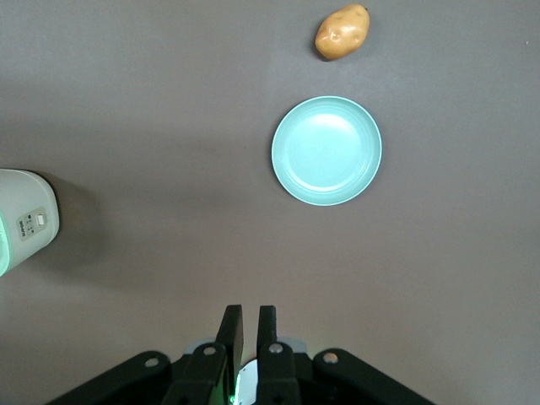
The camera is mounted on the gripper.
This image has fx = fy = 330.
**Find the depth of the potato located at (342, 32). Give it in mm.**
Roughly 503 millimetres from the viewpoint.

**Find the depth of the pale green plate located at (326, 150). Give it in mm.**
Roughly 599 millimetres from the viewpoint.

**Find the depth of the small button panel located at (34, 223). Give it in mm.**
Roughly 558 millimetres from the viewpoint.

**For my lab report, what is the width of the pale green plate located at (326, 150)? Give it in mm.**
That'd be about 201 millimetres.

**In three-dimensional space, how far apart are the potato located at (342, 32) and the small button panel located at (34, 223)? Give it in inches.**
Around 23.8 inches, point to point.

